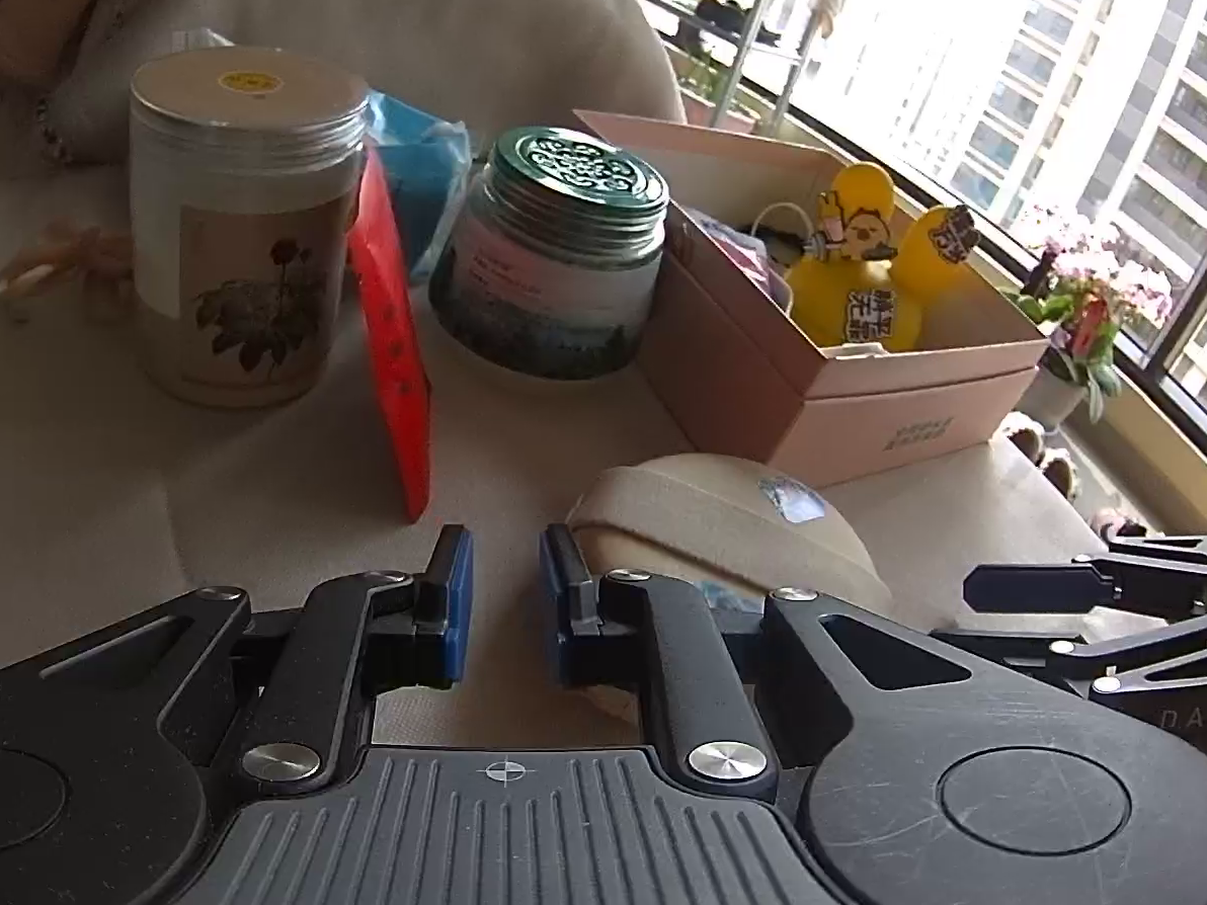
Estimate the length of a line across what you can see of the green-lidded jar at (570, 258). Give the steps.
Actual span ≈ 7.3 cm
Edges: (456, 220), (653, 286)
Apparent span = √((653 - 456)² + (286 - 220)²) = 208 px
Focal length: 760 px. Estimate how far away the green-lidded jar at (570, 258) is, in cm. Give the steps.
Depth = focal length × actual span / apparent span = 760 × 7.3 / 208 = 26.7 cm
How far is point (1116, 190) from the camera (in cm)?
156.1
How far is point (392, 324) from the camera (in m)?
0.19
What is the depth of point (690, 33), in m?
2.42
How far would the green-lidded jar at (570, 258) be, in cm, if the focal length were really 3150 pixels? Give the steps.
Depth = focal length × actual span / apparent span = 3150 × 7.3 / 208 = 110.6 cm
